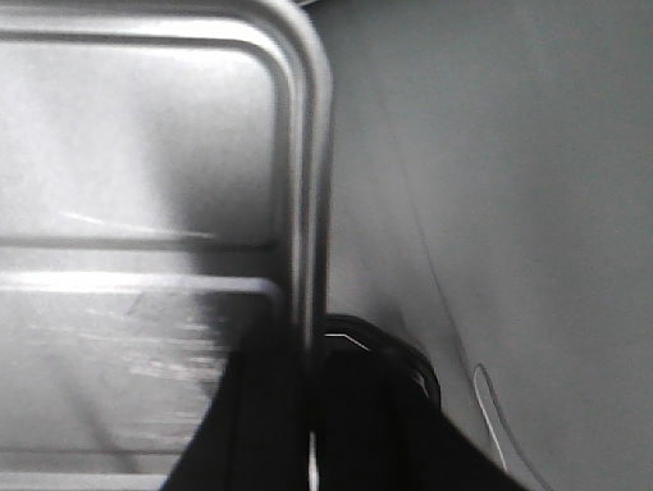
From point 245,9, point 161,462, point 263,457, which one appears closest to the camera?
point 263,457

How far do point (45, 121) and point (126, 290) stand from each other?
0.116ft

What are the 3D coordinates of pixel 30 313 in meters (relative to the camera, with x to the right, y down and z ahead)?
(-0.060, 0.014, 0.127)

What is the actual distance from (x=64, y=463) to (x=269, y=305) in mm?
59

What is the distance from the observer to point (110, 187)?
0.382 ft

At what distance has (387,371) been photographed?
0.100 m

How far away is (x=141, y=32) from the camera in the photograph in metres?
0.106

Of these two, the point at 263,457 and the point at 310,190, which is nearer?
the point at 263,457

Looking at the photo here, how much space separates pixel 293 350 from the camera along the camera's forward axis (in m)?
0.105

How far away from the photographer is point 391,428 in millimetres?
87

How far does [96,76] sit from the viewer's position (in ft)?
0.361

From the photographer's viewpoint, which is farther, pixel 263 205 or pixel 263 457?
pixel 263 205

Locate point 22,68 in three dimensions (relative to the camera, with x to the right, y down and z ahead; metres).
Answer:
(-0.054, -0.031, 0.110)

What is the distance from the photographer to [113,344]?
0.421 feet

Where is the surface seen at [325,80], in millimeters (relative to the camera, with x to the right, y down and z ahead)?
(0, -27, 104)

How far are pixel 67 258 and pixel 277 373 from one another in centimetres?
5.5

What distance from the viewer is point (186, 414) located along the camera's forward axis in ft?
0.438

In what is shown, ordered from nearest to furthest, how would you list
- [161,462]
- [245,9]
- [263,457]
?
1. [263,457]
2. [245,9]
3. [161,462]

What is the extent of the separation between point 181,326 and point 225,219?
0.025 meters

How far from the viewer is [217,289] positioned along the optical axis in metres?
0.125

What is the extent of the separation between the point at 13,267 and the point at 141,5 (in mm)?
58

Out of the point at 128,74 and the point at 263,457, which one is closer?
the point at 263,457
